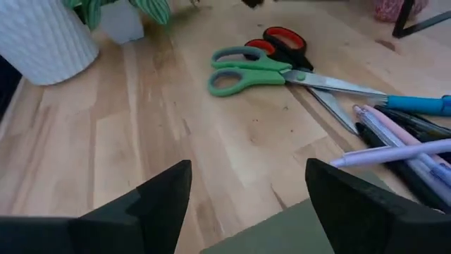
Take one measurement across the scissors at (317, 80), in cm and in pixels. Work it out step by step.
True size ≈ 18.9 cm
Edges: (214, 52), (376, 96)
Apparent size = sqrt((376 - 214)^2 + (96 - 52)^2) = 168 px
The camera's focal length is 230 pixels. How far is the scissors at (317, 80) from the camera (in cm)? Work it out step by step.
Distance from the camera = focal length * true size / apparent size = 230 * 18.9 / 168 = 25.9 cm
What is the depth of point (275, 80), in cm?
25.3
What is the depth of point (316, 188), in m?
0.095
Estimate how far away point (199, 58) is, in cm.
32.8
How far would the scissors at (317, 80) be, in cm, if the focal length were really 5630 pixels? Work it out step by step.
Distance from the camera = focal length * true size / apparent size = 5630 * 18.9 / 168 = 633.4 cm
